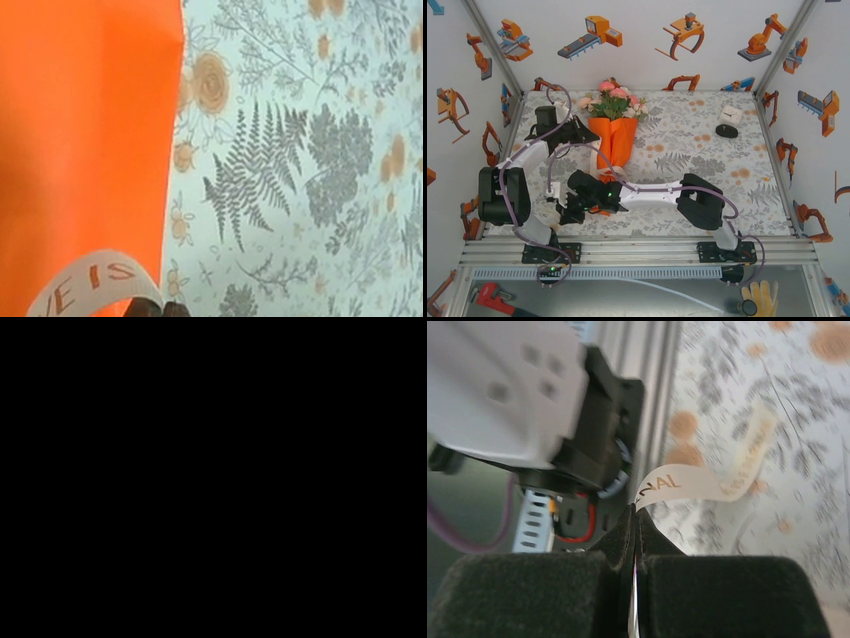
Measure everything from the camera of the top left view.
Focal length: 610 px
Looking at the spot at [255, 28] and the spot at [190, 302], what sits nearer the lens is the spot at [190, 302].
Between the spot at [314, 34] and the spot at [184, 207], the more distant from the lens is the spot at [314, 34].
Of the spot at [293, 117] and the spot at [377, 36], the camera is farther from the spot at [377, 36].
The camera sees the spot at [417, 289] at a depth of 763 millimetres.
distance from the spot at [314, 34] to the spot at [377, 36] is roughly 145 millimetres
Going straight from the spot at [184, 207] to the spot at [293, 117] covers 158 millimetres.
